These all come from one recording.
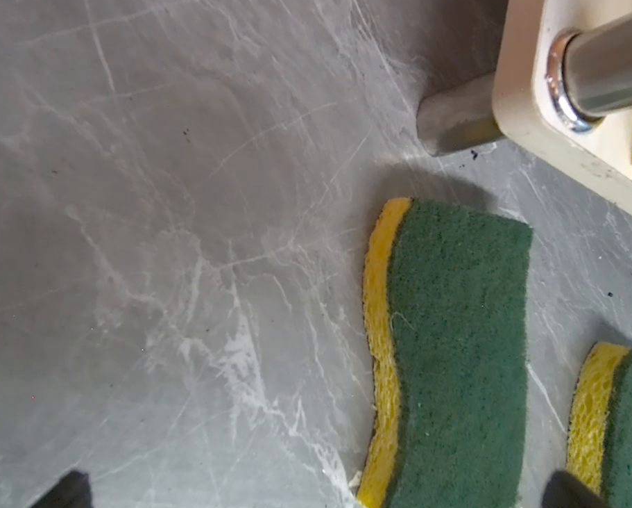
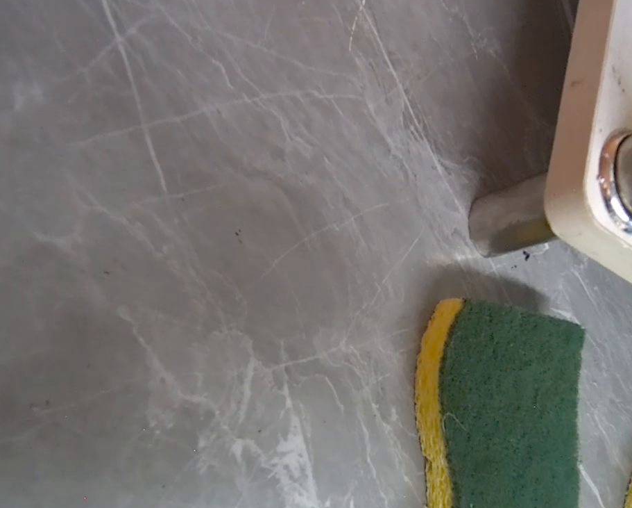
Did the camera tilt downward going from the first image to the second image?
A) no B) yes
A
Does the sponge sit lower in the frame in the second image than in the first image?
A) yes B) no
A
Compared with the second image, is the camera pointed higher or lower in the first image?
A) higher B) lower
B
